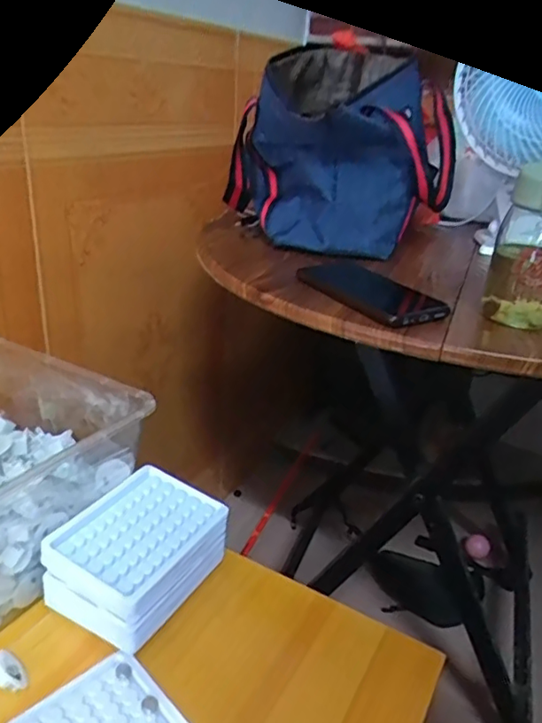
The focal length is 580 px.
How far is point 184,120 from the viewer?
0.904m

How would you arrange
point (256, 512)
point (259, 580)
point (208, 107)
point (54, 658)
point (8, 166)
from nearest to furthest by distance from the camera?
point (54, 658) → point (259, 580) → point (8, 166) → point (208, 107) → point (256, 512)

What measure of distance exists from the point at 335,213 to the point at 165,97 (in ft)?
1.176

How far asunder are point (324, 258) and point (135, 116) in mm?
338

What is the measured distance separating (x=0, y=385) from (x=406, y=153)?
1.682 feet

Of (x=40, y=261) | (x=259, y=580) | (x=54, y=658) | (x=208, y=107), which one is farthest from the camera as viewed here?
(x=208, y=107)

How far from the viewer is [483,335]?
521mm

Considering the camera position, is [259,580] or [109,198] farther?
[109,198]

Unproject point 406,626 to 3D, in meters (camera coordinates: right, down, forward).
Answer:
(0.264, 0.515, 1.121)

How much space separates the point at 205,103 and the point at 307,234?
1.136ft

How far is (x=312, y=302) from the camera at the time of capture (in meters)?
0.601

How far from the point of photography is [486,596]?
1.229m

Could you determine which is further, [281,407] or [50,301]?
[281,407]

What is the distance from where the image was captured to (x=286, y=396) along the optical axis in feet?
4.735

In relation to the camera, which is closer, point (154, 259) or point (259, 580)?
point (259, 580)

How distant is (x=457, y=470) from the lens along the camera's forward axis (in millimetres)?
1409

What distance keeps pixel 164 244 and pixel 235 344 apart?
464mm

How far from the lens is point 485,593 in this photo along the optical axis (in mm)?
1231

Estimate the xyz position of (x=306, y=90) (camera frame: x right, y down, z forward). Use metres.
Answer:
(0.047, -0.358, 0.764)

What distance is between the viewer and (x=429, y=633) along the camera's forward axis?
1.113 metres

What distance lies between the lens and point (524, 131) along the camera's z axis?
59.4 cm

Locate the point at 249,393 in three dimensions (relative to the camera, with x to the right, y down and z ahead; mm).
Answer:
(-55, 82, 1462)

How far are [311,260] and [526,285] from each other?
9.83 inches
